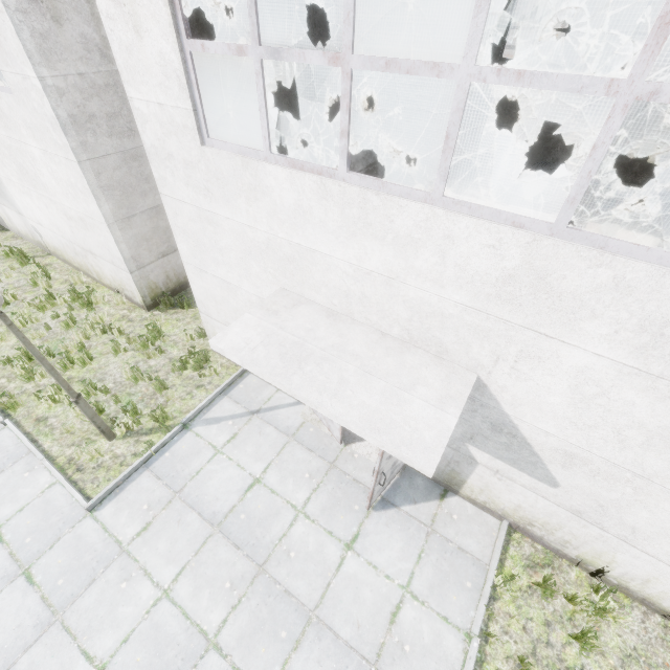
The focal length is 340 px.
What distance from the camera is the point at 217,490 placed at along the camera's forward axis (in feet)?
19.9

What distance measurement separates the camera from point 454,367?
427 cm

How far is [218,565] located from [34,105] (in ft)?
29.5

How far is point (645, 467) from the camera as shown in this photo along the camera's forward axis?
3.67 m

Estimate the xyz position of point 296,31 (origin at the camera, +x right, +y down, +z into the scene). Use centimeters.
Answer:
(-75, -598, 661)

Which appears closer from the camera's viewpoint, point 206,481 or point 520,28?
point 206,481

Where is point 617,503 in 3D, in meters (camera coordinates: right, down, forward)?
(3.51, 2.09, 4.17)

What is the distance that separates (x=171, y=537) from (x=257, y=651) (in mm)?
2124

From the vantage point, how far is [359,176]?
3621mm

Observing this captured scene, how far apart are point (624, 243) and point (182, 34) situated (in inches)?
197

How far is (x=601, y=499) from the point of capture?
4277 millimetres

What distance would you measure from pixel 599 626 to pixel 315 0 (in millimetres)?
11800

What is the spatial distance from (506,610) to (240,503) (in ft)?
14.6

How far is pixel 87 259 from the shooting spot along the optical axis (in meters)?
9.77

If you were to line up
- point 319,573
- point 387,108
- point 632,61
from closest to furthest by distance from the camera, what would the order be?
point 319,573, point 387,108, point 632,61

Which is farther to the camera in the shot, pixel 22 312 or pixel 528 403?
pixel 22 312

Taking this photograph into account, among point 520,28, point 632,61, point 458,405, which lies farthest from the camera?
point 632,61

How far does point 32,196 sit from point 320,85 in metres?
8.40

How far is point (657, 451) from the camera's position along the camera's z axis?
3.48 meters

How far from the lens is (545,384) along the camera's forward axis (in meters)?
3.76

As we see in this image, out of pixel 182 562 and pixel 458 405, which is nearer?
pixel 458 405

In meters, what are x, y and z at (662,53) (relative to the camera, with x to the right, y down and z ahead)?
(11.75, -10.09, 12.03)

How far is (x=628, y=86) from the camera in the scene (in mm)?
2203
